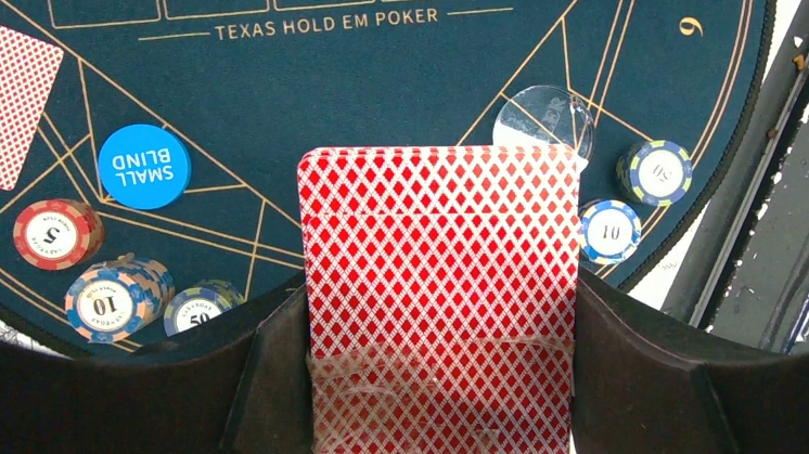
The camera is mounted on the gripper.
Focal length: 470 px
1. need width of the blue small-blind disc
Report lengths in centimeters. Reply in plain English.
About 5.2 cm.
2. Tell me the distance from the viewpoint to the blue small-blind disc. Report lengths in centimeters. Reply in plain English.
27.1 cm or so.
